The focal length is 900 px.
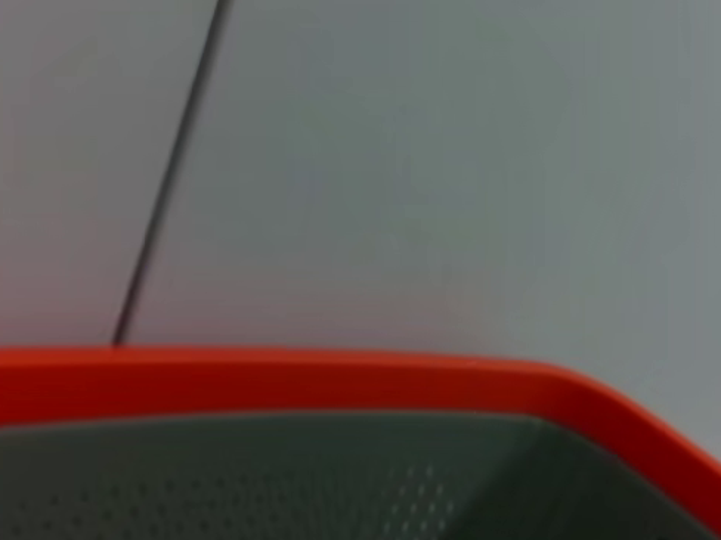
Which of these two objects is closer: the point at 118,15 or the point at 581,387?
the point at 118,15

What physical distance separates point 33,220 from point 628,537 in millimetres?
279

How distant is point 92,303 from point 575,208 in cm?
22.3

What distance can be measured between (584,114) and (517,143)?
36mm

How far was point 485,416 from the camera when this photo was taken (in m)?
0.397

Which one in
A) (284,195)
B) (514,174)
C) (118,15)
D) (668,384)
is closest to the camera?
(118,15)

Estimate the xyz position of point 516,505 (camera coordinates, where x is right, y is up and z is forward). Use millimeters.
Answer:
(72, -109, 419)

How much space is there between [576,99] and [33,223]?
22.3 centimetres

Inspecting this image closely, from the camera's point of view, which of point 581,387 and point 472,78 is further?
point 581,387

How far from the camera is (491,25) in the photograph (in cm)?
32.9

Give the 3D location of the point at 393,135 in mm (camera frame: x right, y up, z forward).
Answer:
(12, 50, 332)

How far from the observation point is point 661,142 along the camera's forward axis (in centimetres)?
42.4

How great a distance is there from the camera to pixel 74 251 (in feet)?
0.942

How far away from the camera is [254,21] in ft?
0.910

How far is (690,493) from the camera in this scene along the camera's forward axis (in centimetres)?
37.7

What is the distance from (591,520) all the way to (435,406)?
0.305 feet

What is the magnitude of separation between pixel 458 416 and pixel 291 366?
0.303ft

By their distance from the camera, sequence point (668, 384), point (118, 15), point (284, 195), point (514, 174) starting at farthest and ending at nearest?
point (668, 384)
point (514, 174)
point (284, 195)
point (118, 15)

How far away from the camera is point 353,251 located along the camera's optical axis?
35.2cm

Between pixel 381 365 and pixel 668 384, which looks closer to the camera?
pixel 381 365

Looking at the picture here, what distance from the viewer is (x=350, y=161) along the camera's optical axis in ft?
1.074

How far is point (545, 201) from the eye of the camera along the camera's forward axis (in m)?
0.400

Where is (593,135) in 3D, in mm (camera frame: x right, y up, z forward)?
(102, 60, 394)
